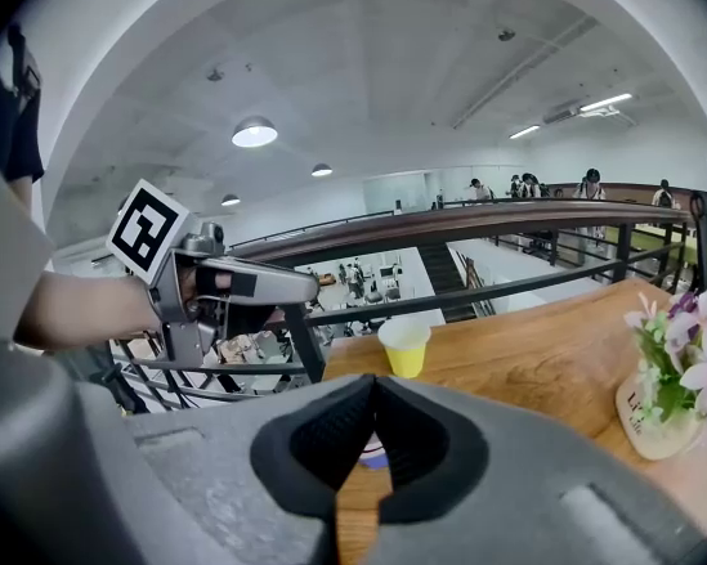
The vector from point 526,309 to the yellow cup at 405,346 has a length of 0.3 meters.
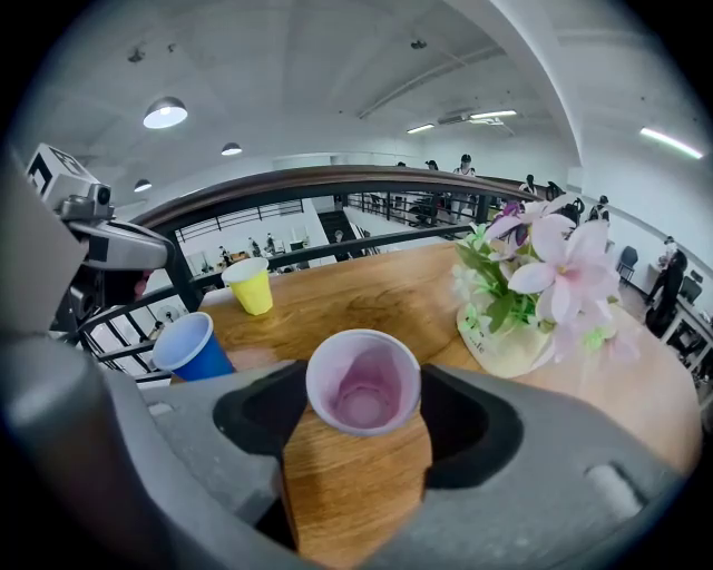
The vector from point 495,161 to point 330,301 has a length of 5.9 meters.
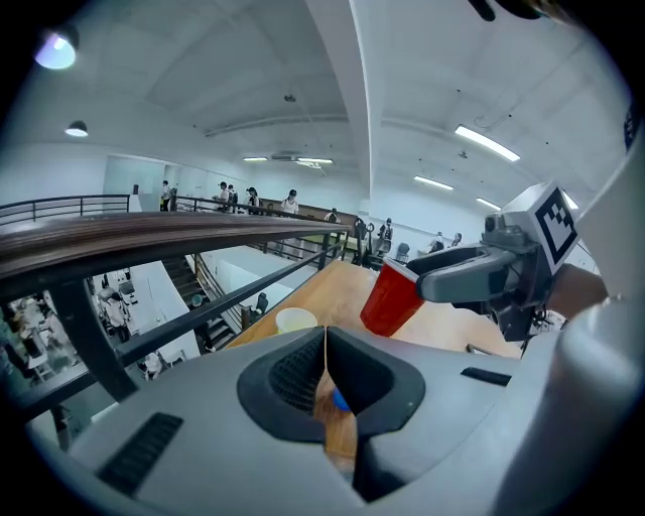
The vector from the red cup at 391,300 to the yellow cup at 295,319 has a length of 0.2 meters.
